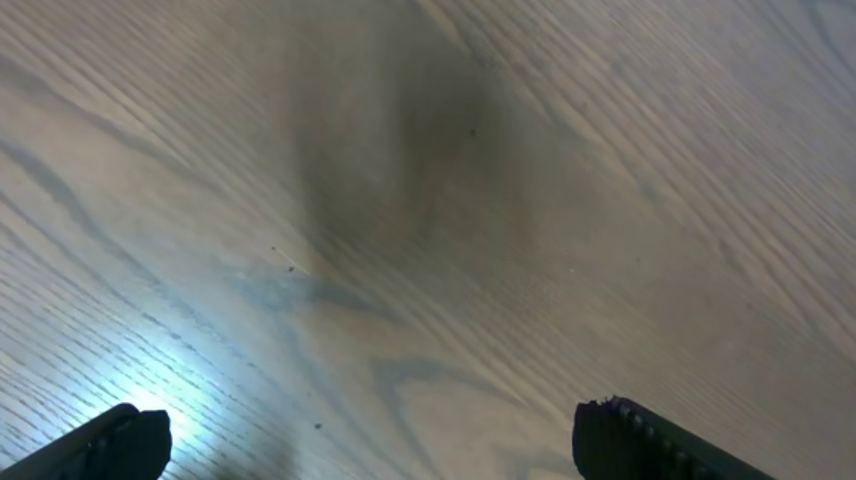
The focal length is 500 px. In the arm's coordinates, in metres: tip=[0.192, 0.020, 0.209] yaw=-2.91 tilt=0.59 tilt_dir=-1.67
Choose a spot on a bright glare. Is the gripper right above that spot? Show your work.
Bright glare: at (185, 418)
Spot straight below the gripper: (294, 347)
Gap right in the picture: about -0.062 m
Gap up in the picture: about -0.042 m
Picture right, in the arm's axes = (cos(yaw), sin(yaw)) = (cos(-2.91), sin(-2.91)) = (-0.973, -0.230)
Picture up, in the arm's axes = (-sin(yaw), cos(yaw)) = (0.230, -0.973)
Move = gap right * picture right + gap up * picture up = -0.062 * (-0.973, -0.230) + (-0.042) * (0.230, -0.973) = (0.051, 0.055) m
New position = tip + move = (0.192, 0.020) + (0.051, 0.055) = (0.243, 0.075) m
Distance to move = sqrt(0.051^2 + 0.055^2) = 0.075 m
Lined up (within 0.02 m)? 0.075 >= 0.02, so no
